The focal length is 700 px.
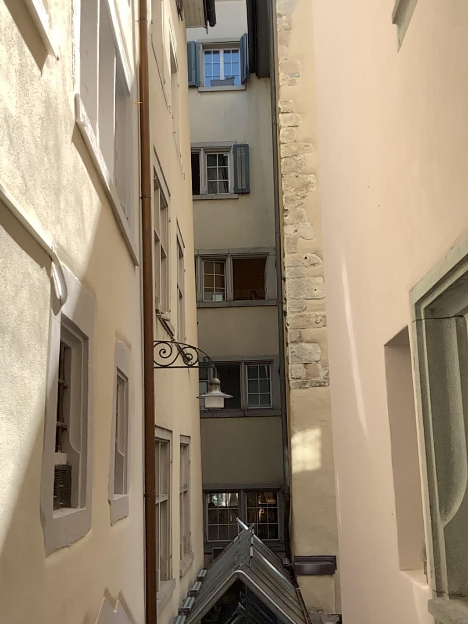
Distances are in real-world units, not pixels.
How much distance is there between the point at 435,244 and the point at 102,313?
236 centimetres

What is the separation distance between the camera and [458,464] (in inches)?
113

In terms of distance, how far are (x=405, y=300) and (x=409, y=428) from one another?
2.29 ft

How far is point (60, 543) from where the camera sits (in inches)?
126

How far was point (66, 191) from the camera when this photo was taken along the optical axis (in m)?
3.69

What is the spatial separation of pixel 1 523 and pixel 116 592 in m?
2.11

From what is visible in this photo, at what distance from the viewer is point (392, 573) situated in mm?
3634

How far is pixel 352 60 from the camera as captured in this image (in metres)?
4.58

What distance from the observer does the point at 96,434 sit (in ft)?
13.7

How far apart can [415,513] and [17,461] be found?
1.98m

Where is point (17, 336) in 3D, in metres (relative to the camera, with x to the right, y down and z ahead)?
(-0.82, 0.09, 2.66)

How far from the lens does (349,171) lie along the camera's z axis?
4891mm

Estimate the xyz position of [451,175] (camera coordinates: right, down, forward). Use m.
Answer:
(0.78, -0.49, 2.54)

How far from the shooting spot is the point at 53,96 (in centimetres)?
340

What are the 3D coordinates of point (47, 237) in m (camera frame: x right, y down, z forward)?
(-0.82, -0.33, 3.12)

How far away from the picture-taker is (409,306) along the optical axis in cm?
328
